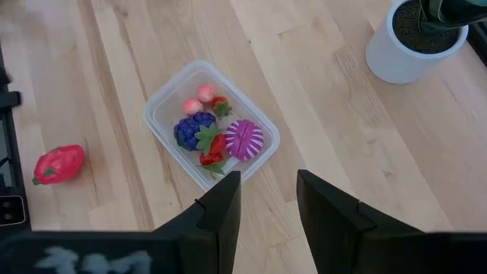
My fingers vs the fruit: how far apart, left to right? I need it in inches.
It's 10.7 inches left.

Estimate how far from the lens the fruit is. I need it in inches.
That's 13.6 inches.

